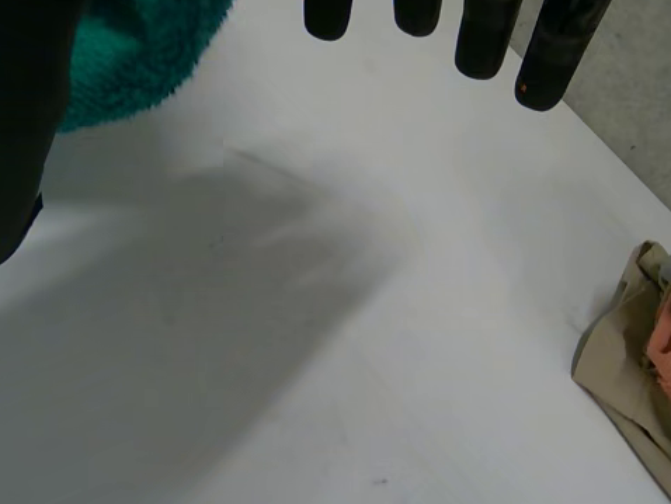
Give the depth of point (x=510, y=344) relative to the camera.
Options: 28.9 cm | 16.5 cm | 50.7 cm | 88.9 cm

28.9 cm

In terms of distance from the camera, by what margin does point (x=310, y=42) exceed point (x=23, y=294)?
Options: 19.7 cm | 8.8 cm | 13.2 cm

19.7 cm

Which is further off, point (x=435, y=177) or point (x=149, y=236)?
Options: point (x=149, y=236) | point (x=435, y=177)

point (x=435, y=177)

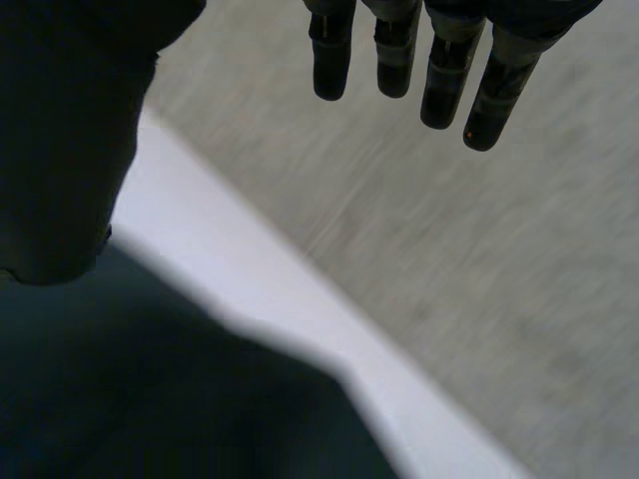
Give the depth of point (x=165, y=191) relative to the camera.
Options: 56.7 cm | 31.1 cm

56.7 cm

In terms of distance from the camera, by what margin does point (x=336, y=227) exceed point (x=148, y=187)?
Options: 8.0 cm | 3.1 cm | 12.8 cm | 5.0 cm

12.8 cm

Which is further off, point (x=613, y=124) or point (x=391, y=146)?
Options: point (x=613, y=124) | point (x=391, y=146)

point (x=391, y=146)

